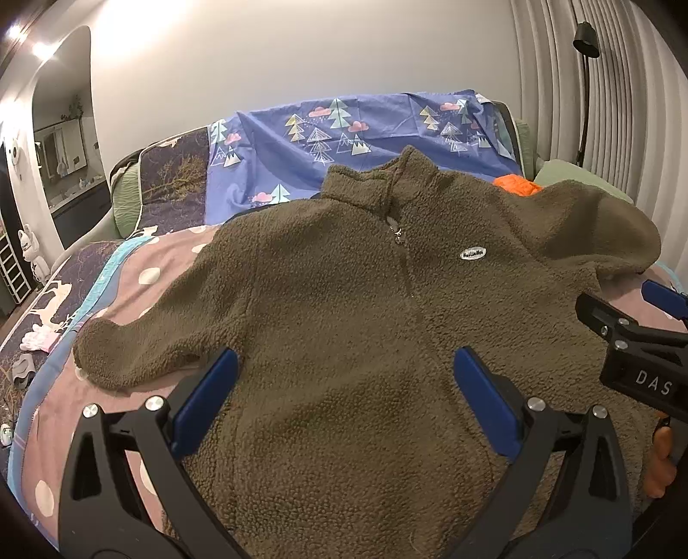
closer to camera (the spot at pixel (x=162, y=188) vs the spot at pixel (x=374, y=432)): The spot at pixel (x=374, y=432).
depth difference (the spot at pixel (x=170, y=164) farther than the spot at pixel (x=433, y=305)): 68.6 cm.
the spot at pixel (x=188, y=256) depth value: 65.1 cm.
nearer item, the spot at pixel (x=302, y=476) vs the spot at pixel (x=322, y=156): The spot at pixel (x=302, y=476).
